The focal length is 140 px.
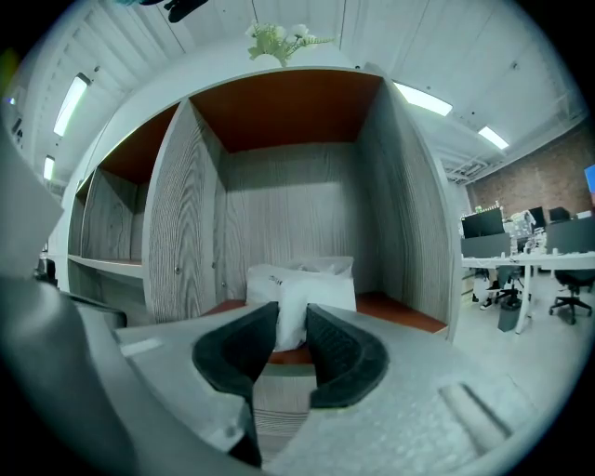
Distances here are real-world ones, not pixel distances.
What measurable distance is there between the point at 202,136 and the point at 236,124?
0.054 meters

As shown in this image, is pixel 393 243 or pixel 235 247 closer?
pixel 393 243

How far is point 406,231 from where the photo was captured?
0.421ft

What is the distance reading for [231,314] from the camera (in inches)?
3.04

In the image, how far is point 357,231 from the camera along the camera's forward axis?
0.203m

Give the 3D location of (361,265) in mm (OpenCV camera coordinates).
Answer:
(98, 44, 197)

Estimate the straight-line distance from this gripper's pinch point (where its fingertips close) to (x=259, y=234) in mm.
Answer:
128

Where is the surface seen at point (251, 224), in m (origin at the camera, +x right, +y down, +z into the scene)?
(-0.069, -0.018, 0.214)

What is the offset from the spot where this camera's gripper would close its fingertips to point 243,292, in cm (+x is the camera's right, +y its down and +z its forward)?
(-7.5, 3.6, 9.7)

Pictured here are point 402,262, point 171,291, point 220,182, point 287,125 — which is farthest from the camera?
point 220,182

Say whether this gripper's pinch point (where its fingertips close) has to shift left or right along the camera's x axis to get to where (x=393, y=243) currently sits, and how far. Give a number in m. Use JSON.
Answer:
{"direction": "right", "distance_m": 0.128}

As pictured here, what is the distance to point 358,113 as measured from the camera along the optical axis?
0.156 meters

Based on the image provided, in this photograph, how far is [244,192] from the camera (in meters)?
0.220

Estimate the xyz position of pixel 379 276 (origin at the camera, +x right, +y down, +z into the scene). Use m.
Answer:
(0.124, 0.060, 0.186)

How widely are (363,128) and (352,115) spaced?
0.031m

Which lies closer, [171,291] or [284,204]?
[171,291]

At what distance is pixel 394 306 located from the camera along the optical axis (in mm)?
131

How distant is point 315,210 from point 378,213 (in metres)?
0.093

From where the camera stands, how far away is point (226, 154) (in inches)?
8.73

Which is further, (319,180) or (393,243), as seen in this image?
(319,180)

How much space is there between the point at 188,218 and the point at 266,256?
0.117m

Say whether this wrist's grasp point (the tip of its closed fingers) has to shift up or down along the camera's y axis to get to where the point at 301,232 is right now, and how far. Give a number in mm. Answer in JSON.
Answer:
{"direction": "up", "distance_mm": 58}

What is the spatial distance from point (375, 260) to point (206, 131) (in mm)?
315

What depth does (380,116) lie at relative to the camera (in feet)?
0.430

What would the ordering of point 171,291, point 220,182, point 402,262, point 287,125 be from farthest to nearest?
point 220,182 > point 287,125 > point 402,262 > point 171,291

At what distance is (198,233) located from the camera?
15.2 centimetres
